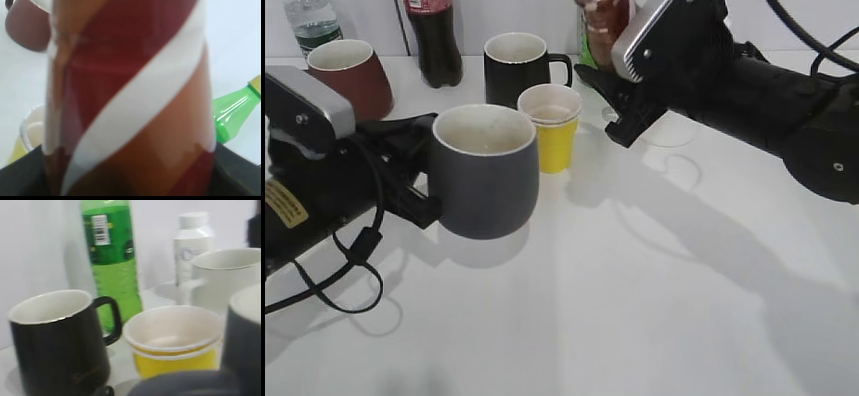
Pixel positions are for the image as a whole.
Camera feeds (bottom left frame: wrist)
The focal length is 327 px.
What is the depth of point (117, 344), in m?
0.404
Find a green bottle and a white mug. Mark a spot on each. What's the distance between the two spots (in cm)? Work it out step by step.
Green bottle: pixel (111, 247), depth ≈ 38.7 cm
White mug: pixel (227, 283), depth ≈ 34.0 cm
Gap across the image ≈ 13.0 cm
Depth gap = 38.7 - 34.0 = 4.7 cm
Distance = sqrt(gap across the image^2 + depth gap^2) = sqrt(13.0^2 + 4.7^2) = 13.8 cm
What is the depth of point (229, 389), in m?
0.079
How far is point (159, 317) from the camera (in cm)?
26.6
